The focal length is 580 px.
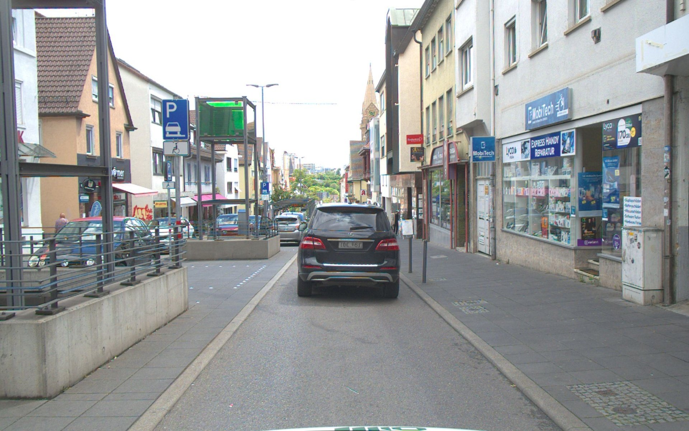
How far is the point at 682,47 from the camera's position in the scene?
727 centimetres

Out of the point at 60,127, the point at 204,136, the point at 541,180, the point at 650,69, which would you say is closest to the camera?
the point at 650,69

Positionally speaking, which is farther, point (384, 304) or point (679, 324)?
point (384, 304)

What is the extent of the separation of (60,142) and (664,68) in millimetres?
27139

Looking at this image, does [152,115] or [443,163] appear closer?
[443,163]

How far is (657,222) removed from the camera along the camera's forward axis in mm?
8744

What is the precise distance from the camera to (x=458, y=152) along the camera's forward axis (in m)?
20.3

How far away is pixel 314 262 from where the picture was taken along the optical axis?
10.0 metres

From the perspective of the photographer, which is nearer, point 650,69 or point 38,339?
point 38,339

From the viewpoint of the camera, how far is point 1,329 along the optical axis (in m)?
4.62

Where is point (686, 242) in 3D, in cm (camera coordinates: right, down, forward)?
(475, 42, 817)

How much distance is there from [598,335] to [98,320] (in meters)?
5.57

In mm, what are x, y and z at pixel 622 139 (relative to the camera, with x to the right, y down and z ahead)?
(4603, -1166, 9803)

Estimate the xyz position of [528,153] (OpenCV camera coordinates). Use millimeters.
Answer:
(4395, -1371, 14285)

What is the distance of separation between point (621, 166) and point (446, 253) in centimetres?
1077

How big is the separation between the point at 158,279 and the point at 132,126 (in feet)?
99.2

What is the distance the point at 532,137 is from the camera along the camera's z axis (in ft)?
46.1

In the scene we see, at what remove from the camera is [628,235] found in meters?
8.91

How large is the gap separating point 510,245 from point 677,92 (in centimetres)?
801

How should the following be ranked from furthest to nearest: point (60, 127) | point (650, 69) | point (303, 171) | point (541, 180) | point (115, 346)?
point (303, 171) > point (60, 127) > point (541, 180) > point (650, 69) > point (115, 346)

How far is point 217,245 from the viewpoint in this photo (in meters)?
19.7

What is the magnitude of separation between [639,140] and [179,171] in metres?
42.1

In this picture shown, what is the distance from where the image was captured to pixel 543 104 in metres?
12.9
